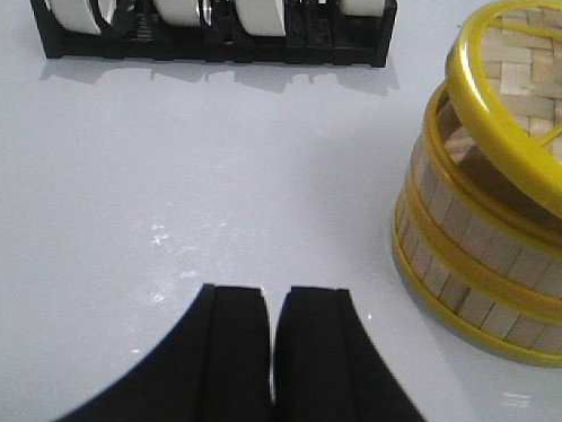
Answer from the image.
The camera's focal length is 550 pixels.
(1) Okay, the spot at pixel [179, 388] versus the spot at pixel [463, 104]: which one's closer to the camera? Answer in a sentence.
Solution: Measured from the camera, the closer of the spot at pixel [179, 388] and the spot at pixel [463, 104] is the spot at pixel [179, 388].
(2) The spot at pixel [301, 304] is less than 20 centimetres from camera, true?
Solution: Yes.
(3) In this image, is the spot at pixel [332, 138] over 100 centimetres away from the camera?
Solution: No.
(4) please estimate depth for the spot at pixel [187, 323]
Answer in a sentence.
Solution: The spot at pixel [187, 323] appears at a camera distance of 9.7 centimetres.
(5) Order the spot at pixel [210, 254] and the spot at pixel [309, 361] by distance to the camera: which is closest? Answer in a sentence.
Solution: Measured from the camera, the closer of the spot at pixel [210, 254] and the spot at pixel [309, 361] is the spot at pixel [309, 361].
